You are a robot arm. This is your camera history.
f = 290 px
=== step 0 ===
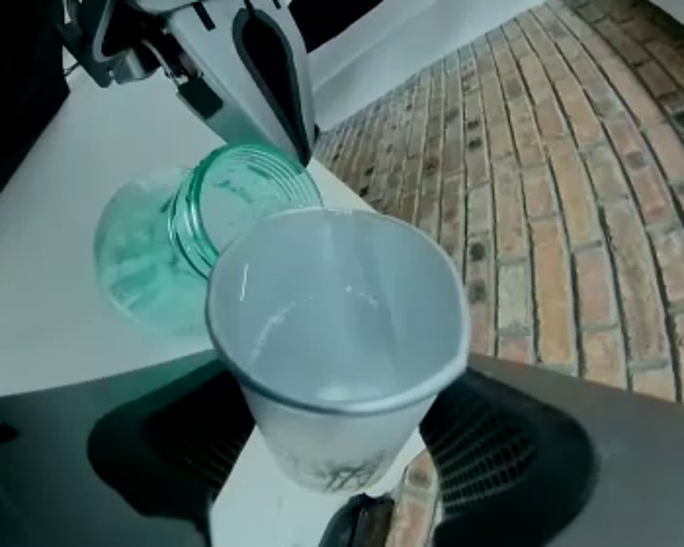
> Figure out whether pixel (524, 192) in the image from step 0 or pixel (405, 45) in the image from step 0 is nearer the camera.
Between pixel (524, 192) in the image from step 0 and pixel (405, 45) in the image from step 0, the nearer to the camera turns out to be pixel (524, 192) in the image from step 0.
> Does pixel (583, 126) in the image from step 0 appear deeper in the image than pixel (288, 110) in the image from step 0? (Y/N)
Y
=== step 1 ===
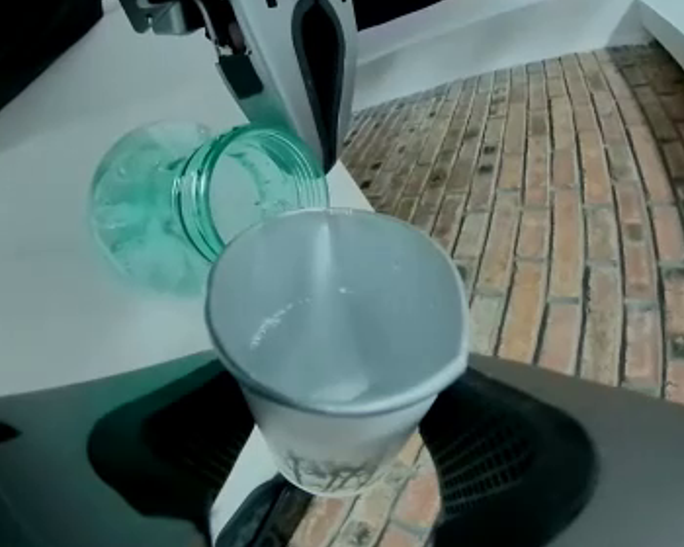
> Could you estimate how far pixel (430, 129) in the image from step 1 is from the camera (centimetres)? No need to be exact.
The distance from the camera to pixel (430, 129) in the image from step 1 is 85 cm.
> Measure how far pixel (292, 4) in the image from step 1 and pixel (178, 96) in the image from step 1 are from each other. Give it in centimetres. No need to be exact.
The actual distance between pixel (292, 4) in the image from step 1 and pixel (178, 96) in the image from step 1 is close to 27 cm.
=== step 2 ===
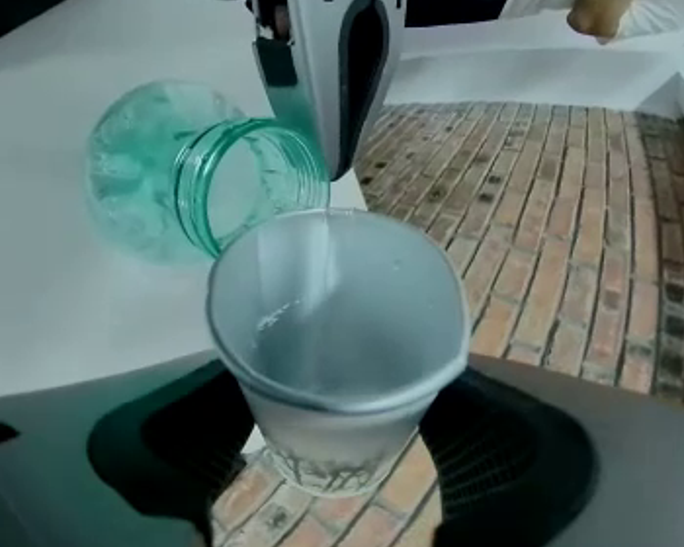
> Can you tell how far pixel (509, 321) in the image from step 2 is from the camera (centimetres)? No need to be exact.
The distance from the camera to pixel (509, 321) in the image from step 2 comes out to 46 cm.
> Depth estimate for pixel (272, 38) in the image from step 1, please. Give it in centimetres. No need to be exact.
As far as I can tell, pixel (272, 38) in the image from step 1 is 8 cm from the camera.
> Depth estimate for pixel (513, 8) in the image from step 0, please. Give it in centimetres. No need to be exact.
The camera is separated from pixel (513, 8) in the image from step 0 by 67 cm.
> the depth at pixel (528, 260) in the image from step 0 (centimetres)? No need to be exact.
The depth at pixel (528, 260) in the image from step 0 is 43 cm.
